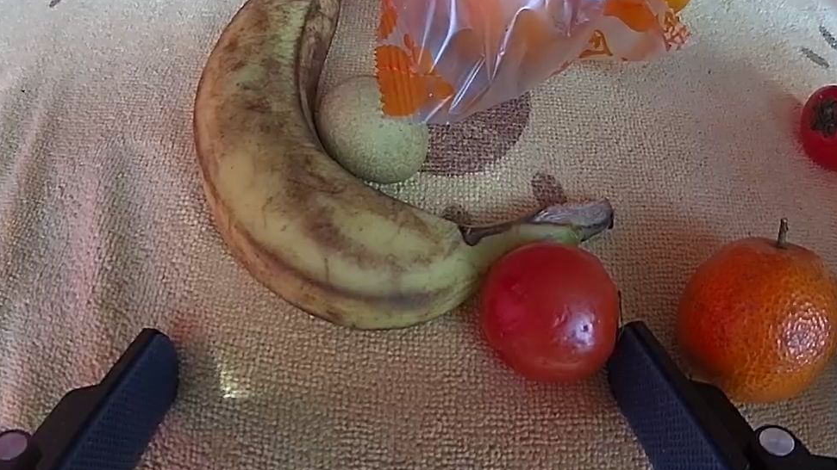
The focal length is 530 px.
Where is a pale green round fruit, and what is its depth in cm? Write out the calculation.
Pixel: (373, 132)
Edges: (327, 94), (414, 175)
Size in pixels = sqrt((414 - 327)^2 + (175 - 94)^2) = 119 px
Real size: about 2.9 cm
Depth = focal length * real size / size in pixels = 530 * 2.9 / 119 = 12.9 cm
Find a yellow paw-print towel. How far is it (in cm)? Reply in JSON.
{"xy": [52, 147], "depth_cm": 14.8}
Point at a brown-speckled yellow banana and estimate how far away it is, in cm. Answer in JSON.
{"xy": [294, 164], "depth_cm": 11.3}
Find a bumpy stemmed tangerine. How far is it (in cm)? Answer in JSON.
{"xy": [759, 308], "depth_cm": 8.6}
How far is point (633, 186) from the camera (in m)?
0.14
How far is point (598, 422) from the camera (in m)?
0.10
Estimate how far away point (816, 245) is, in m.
0.12
